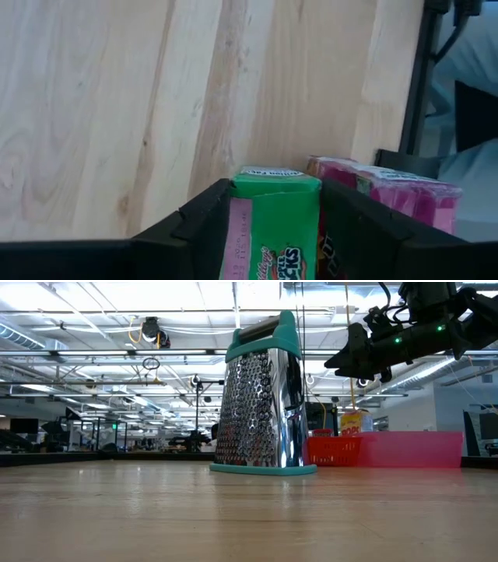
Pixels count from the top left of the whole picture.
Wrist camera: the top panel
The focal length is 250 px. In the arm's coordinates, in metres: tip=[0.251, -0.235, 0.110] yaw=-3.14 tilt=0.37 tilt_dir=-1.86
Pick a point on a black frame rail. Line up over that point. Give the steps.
Black frame rail: pixel (416, 74)
Where the gripper would land: (274, 186)
Error right in the picture ~ 0.159 m
Error up in the picture ~ 0.084 m
Picture right, in the arm's axes = (cos(yaw), sin(yaw)) = (cos(-3.14), sin(-3.14)) = (-1.000, -0.002)
Picture up, in the arm's axes = (-sin(yaw), cos(yaw)) = (0.002, -1.000)
Move = error right * picture right + error up * picture up = 0.159 * (-1.000, -0.002) + 0.084 * (0.002, -1.000) = (-0.159, -0.084) m
New position = tip + move = (0.251, -0.235) + (-0.159, -0.084) = (0.092, -0.319) m
Distance to move = sqrt((-0.159)**2 + (-0.084)**2) = 0.180 m
Lined up before the move (within 0.02 m)? 0.180 >= 0.02, so no
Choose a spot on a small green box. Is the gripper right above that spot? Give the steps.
Small green box: pixel (274, 218)
Where the gripper would land: (274, 186)
Error right in the picture ~ -0.001 m
Error up in the picture ~ -0.012 m
Picture right, in the arm's axes = (cos(yaw), sin(yaw)) = (cos(-3.14), sin(-3.14)) = (-1.000, -0.002)
Picture up, in the arm's axes = (-sin(yaw), cos(yaw)) = (0.002, -1.000)
Move = error right * picture right + error up * picture up = -0.001 * (-1.000, -0.002) + (-0.012) * (0.002, -1.000) = (0.001, 0.012) m
New position = tip + move = (0.251, -0.235) + (0.001, 0.012) = (0.252, -0.223) m
Distance to move = sqrt(0.001**2 + 0.012**2) = 0.012 m
Lined up (within 0.02 m)? 0.012 < 0.02, so yes
